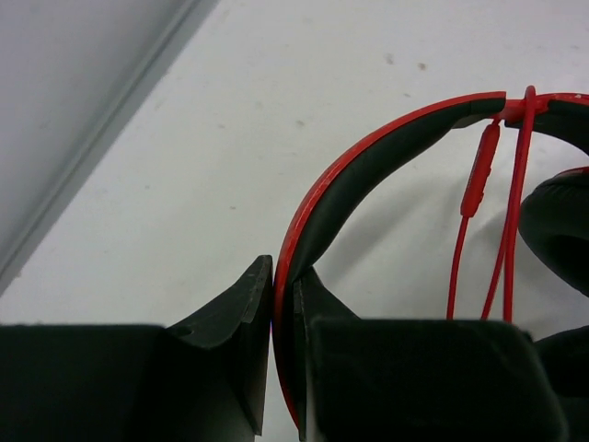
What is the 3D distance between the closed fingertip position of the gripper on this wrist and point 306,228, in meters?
0.031

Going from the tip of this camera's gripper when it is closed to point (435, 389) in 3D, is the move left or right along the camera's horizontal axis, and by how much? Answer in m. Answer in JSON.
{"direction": "right", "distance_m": 0.018}

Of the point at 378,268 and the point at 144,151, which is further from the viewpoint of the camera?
the point at 144,151

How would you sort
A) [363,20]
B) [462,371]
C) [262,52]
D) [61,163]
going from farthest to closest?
[61,163], [262,52], [363,20], [462,371]

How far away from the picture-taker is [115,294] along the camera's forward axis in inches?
15.38

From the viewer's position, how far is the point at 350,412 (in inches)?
1.16

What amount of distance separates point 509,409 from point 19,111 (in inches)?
19.52

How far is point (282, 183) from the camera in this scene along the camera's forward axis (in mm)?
321

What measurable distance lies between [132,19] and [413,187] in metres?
0.350

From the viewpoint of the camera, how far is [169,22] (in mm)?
409

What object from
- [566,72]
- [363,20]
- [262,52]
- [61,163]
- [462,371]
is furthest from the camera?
[61,163]

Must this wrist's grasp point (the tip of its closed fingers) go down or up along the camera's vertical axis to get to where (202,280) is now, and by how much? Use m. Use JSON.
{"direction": "down", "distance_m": 0.036}

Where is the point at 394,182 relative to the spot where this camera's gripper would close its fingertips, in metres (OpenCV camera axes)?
(0.083, -0.050, 0.134)

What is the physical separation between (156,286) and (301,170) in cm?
19.3

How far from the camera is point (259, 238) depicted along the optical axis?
327mm

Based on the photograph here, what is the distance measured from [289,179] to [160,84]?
0.192 metres

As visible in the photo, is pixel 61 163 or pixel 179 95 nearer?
pixel 179 95

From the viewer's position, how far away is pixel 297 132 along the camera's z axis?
0.319m

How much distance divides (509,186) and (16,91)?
0.470 metres

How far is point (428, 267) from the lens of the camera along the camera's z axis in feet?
0.887

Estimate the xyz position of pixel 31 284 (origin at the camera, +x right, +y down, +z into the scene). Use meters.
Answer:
(-0.334, 0.073, 0.447)

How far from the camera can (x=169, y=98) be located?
37.9 cm

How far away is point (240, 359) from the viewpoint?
70 mm

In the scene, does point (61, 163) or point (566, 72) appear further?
point (61, 163)

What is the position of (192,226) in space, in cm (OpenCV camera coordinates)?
(-10.3, 0.1, 35.6)

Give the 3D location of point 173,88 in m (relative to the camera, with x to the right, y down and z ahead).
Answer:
(-0.131, -0.145, 0.378)

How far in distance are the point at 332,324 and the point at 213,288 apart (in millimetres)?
323
